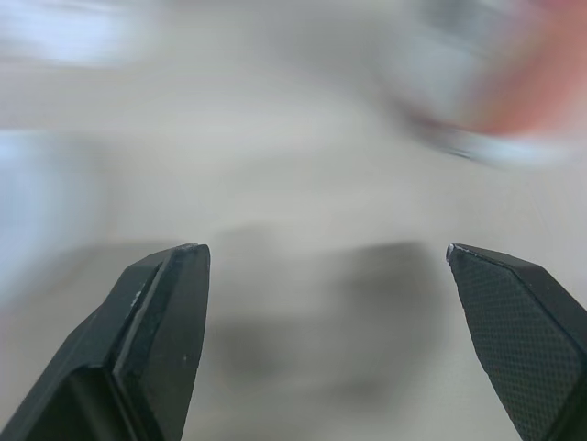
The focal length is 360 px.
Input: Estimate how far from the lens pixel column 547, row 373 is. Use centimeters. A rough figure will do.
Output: 6 centimeters
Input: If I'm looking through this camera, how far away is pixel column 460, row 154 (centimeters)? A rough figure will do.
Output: 13 centimeters
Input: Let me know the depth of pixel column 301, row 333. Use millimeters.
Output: 102 millimeters
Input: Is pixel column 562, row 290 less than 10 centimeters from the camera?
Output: yep
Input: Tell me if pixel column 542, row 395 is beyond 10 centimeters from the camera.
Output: nope
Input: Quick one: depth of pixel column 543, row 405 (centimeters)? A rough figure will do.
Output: 6 centimeters
